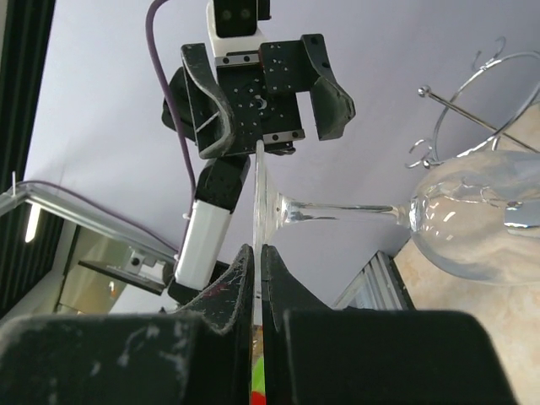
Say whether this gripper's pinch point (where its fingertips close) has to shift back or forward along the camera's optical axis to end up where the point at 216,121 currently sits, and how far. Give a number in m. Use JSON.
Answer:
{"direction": "forward", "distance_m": 0.119}

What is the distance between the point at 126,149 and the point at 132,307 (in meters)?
3.012

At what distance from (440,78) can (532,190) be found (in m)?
0.653

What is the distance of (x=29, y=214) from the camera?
320.5 centimetres

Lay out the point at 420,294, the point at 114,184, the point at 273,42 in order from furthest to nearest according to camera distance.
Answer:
the point at 114,184
the point at 420,294
the point at 273,42

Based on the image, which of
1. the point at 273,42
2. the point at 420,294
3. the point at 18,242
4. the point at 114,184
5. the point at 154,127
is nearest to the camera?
the point at 273,42

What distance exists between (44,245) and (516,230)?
446.4 centimetres

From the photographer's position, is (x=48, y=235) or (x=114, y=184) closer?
(x=114, y=184)

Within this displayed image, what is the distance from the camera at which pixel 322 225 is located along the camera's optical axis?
86.7cm

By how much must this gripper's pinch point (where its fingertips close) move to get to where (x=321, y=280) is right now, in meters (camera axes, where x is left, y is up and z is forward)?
(-0.152, -0.197, 0.807)

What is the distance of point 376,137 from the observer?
0.751 metres

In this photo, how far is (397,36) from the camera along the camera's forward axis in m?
0.657

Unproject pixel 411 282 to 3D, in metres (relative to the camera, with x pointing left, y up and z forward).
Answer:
(-0.311, -0.169, 0.724)

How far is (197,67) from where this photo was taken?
0.276m

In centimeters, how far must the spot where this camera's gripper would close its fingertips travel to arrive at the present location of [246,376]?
9.0

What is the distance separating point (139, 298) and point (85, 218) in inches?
107.76

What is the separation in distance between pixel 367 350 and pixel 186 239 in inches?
19.30

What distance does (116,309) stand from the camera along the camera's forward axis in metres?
3.484

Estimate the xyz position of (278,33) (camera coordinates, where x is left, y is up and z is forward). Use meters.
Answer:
(-0.018, 0.349, 0.666)

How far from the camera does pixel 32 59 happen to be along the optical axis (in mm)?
2324

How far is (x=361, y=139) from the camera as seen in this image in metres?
0.756

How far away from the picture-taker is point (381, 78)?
0.694m

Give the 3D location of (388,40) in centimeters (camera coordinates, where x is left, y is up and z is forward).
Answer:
(-23.9, 33.3, 66.1)

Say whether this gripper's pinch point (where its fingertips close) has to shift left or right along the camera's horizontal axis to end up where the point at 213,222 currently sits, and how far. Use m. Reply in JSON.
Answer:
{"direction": "left", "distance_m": 0.079}

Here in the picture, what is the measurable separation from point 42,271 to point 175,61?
419.3 centimetres

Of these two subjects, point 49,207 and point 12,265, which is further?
point 12,265
